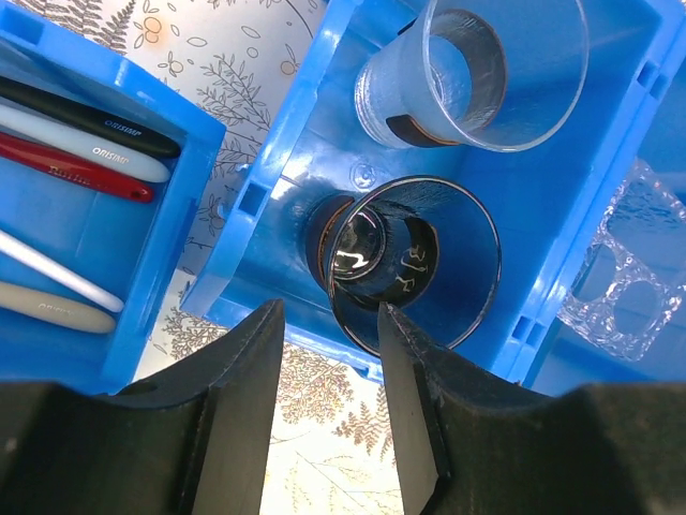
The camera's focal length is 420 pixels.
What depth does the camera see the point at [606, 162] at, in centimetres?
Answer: It's 20.0 centimetres away.
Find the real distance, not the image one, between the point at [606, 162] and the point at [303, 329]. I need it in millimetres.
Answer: About 174 millimetres apart.
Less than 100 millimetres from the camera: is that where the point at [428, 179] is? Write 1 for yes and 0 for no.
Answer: 0
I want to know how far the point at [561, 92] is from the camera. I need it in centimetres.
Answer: I'd say 19.6 centimetres.
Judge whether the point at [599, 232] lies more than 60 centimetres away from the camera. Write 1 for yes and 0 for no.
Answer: 0
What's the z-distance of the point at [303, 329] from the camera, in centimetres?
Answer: 23.4 centimetres, roughly.
